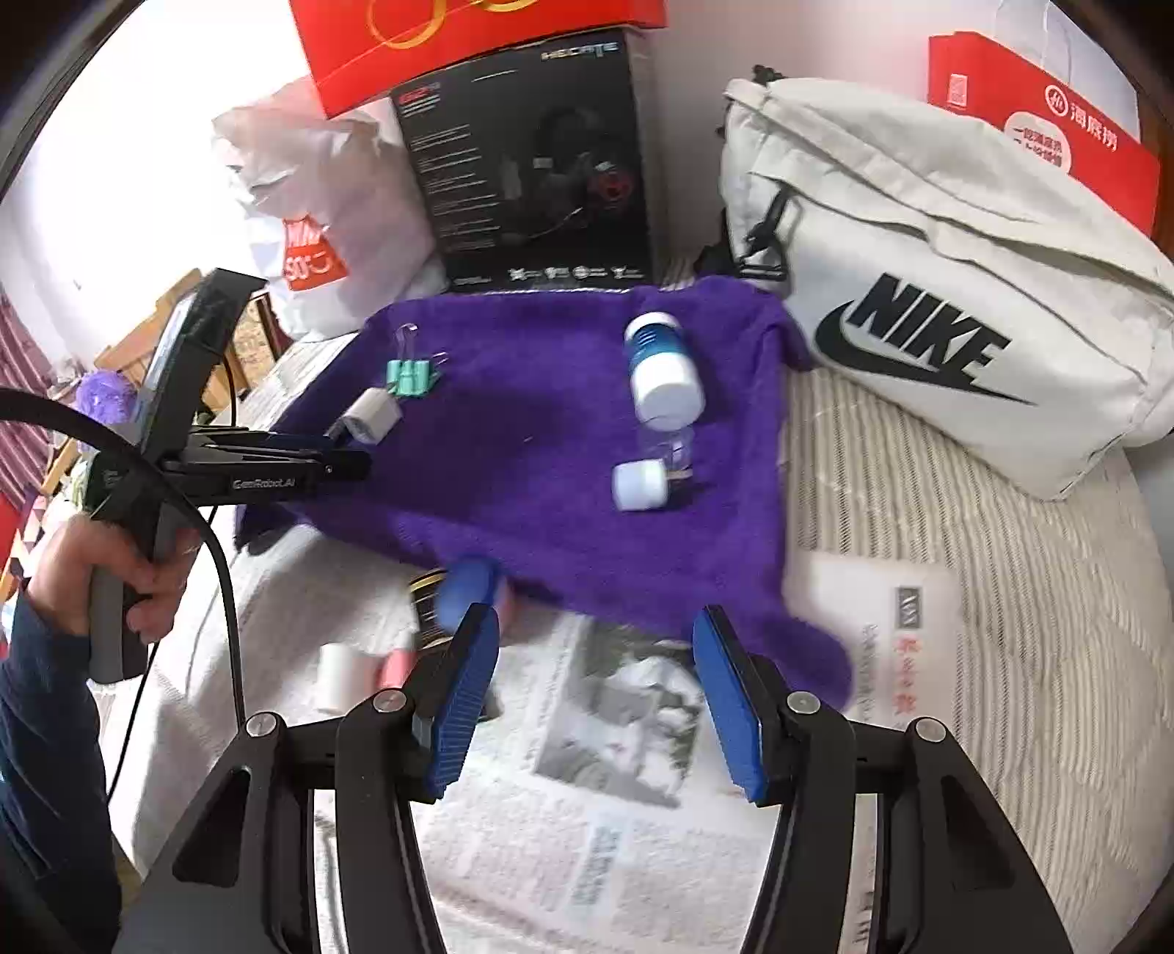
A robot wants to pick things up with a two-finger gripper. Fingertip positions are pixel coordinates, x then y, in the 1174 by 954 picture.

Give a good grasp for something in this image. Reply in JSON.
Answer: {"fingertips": [[614, 386], [704, 374]]}

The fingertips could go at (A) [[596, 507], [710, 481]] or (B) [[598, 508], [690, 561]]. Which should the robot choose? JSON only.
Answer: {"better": "A", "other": "slips"}

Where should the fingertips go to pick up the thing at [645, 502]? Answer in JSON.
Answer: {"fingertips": [[604, 471], [688, 522]]}

